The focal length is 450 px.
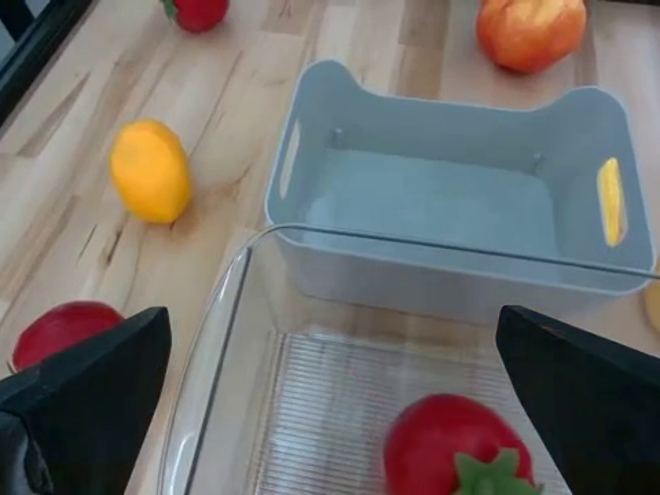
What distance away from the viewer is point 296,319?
0.287 meters

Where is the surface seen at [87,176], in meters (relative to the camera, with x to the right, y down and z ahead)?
(-0.192, -0.056, 0.336)

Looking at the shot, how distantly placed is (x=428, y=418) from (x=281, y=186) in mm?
156

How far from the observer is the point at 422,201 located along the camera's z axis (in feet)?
1.085

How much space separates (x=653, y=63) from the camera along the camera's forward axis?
41.5cm

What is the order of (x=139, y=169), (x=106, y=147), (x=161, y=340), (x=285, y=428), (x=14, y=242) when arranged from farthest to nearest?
(x=106, y=147), (x=14, y=242), (x=139, y=169), (x=285, y=428), (x=161, y=340)

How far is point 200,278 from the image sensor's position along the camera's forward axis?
29.8 cm

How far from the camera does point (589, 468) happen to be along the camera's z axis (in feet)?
0.269

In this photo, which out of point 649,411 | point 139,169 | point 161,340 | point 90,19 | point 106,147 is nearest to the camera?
point 649,411

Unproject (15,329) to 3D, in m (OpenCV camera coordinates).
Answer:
(-0.208, 0.054, 0.275)

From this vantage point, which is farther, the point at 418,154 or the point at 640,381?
the point at 418,154

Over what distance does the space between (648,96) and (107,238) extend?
0.451m

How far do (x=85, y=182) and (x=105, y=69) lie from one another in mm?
130

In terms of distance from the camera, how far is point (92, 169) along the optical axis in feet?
1.111

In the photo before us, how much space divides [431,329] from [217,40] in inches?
12.96

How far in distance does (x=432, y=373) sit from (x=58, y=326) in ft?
0.698

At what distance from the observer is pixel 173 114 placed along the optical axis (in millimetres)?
370

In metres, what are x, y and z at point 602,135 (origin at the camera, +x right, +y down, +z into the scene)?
(0.166, -0.068, 0.285)

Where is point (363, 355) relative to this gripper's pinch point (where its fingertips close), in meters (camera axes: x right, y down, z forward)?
(0.019, 0.047, 0.168)

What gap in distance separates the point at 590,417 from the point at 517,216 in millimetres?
265

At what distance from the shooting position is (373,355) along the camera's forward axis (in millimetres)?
278

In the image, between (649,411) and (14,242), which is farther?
(14,242)

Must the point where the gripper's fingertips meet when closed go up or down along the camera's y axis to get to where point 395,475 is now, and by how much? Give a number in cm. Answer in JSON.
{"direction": "down", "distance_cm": 8.7}

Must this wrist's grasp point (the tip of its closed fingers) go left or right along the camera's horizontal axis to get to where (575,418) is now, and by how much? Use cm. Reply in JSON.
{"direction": "right", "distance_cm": 4.4}

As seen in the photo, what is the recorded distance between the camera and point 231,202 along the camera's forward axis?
0.328 metres

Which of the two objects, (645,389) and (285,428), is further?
(285,428)

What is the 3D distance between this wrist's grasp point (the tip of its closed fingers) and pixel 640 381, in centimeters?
6.0
